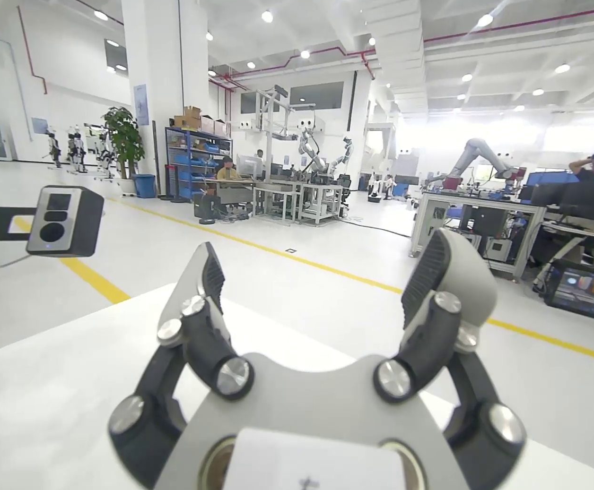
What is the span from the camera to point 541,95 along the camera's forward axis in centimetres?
440.5

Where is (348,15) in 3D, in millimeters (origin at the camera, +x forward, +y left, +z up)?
(3813, -1049, 4657)

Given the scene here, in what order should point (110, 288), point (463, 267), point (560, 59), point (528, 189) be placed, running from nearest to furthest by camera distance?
point (463, 267) → point (110, 288) → point (528, 189) → point (560, 59)

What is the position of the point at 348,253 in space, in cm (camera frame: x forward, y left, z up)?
(285.1, -71.9, -10.8)

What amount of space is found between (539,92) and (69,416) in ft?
27.091

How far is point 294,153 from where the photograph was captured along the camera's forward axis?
15.478 ft

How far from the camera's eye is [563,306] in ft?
5.931

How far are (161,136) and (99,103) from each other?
380.3cm

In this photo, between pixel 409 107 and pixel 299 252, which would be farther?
pixel 409 107

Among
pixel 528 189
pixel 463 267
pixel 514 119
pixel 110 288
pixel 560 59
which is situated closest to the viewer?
pixel 463 267

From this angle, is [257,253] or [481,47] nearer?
[257,253]

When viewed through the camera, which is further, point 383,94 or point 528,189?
point 383,94

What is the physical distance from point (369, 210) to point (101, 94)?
8.173 metres

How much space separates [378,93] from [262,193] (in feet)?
16.769

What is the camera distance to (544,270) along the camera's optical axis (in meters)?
1.991

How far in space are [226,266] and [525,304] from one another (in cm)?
293.8

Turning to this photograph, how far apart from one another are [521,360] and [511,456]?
1956mm

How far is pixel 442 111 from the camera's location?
5.606 metres

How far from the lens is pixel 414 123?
5932 millimetres

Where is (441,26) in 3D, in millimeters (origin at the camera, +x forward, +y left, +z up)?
(3856, -3088, 4671)

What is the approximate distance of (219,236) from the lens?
3111mm

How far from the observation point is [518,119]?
476.2cm

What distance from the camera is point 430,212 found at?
272.3 centimetres
